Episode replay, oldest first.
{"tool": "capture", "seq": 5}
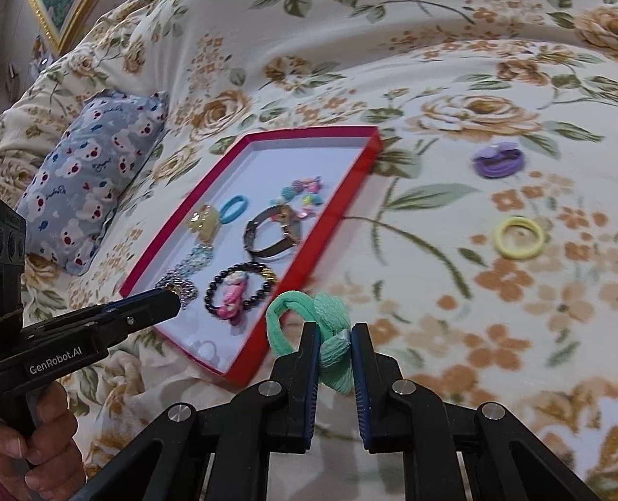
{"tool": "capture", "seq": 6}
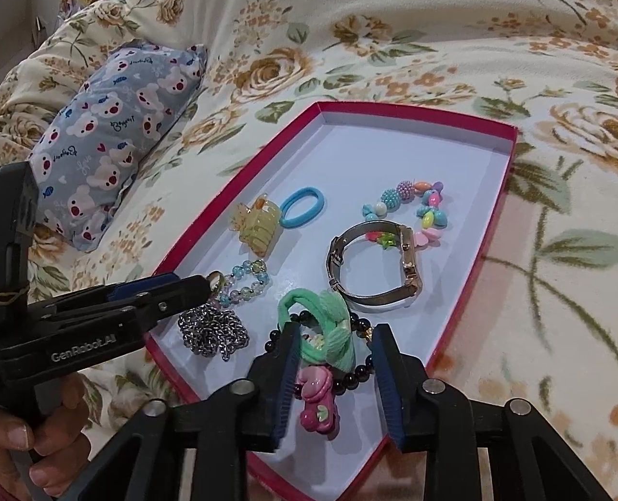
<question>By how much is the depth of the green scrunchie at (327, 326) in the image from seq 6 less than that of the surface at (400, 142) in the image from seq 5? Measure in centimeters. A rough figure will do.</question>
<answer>16</answer>
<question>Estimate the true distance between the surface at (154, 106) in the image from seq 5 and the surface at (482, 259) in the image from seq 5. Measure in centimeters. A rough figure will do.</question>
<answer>89</answer>
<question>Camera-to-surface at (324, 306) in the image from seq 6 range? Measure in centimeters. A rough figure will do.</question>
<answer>16</answer>
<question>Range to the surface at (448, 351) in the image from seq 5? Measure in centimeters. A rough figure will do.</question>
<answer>15</answer>
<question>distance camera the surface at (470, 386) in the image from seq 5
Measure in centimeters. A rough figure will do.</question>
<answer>13</answer>
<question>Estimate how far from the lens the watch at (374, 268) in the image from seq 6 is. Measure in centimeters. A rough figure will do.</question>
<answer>19</answer>
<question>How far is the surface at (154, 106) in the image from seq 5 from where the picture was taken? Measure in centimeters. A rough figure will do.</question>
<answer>71</answer>
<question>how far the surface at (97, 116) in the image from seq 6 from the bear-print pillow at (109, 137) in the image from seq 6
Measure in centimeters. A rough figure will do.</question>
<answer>6</answer>
